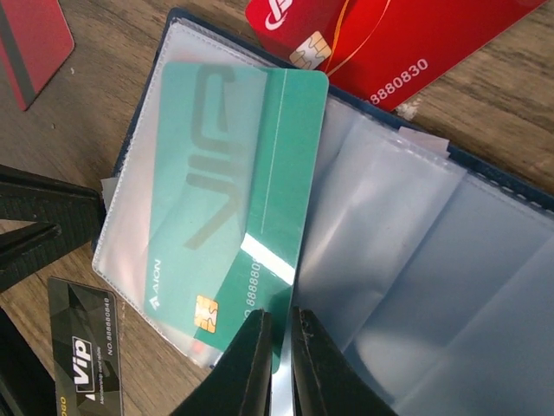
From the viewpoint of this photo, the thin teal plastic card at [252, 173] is 9.3 cm away.
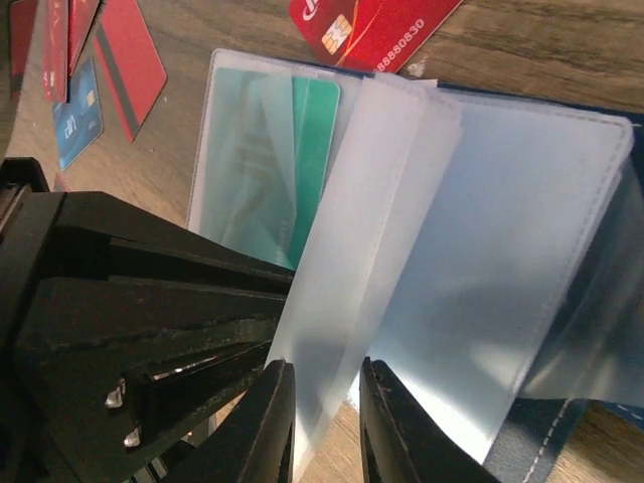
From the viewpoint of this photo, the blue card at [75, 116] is 28.3 cm away.
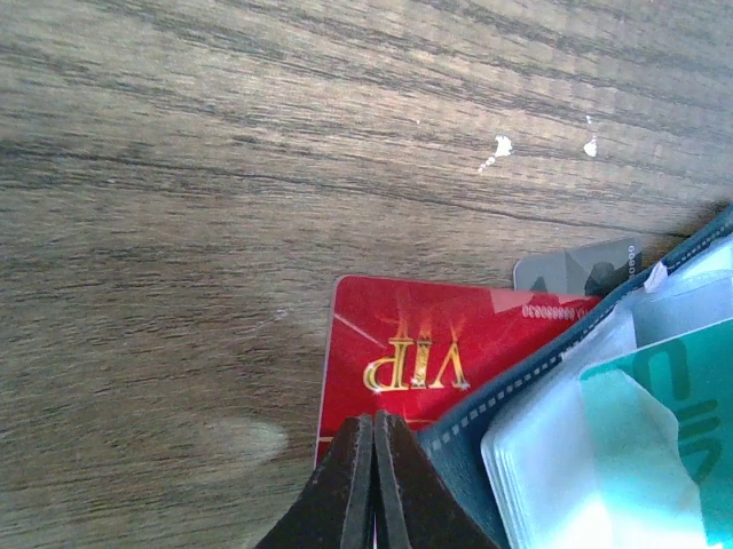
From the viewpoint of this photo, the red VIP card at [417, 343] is 10.3 cm away.
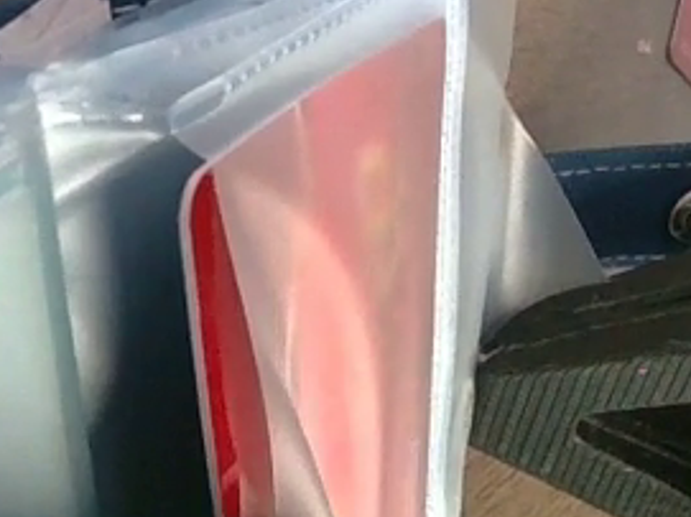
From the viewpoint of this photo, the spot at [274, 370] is 8.6 cm away.
